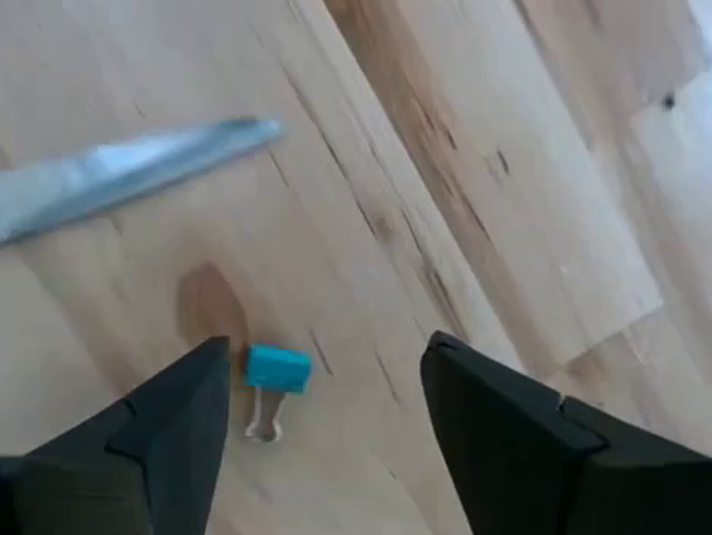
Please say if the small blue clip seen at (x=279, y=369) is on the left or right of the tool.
left

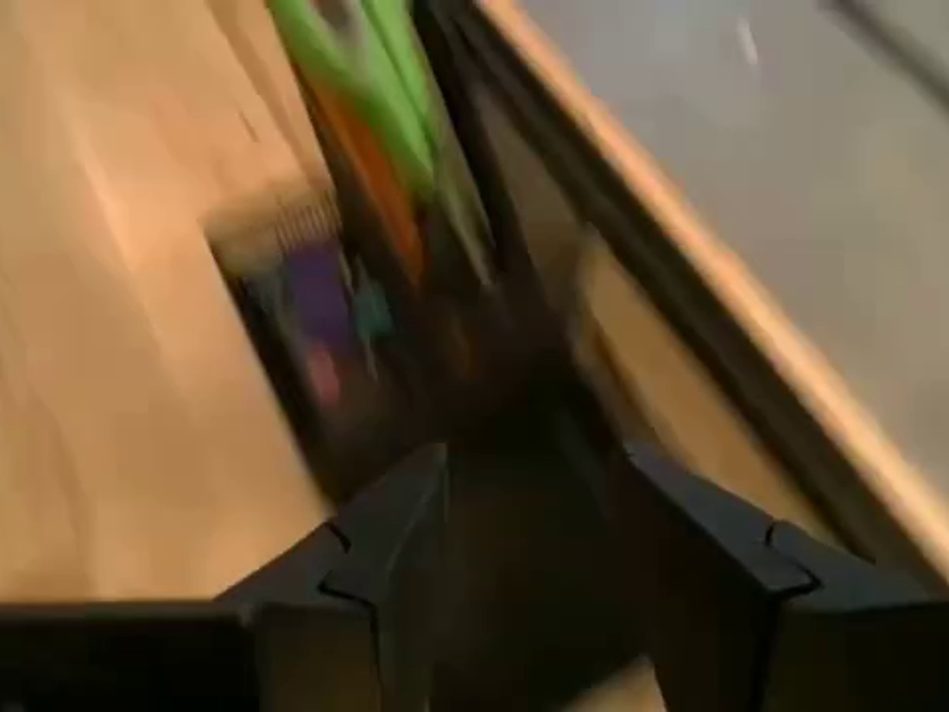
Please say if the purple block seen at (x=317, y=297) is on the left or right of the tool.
left

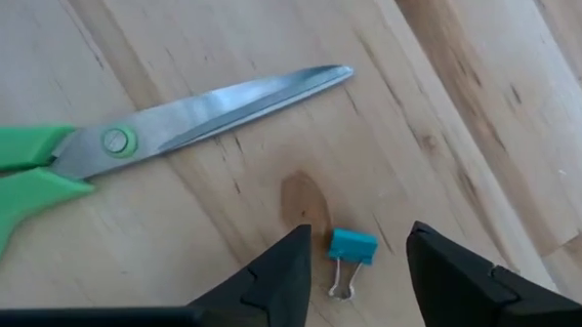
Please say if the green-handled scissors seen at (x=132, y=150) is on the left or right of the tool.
left

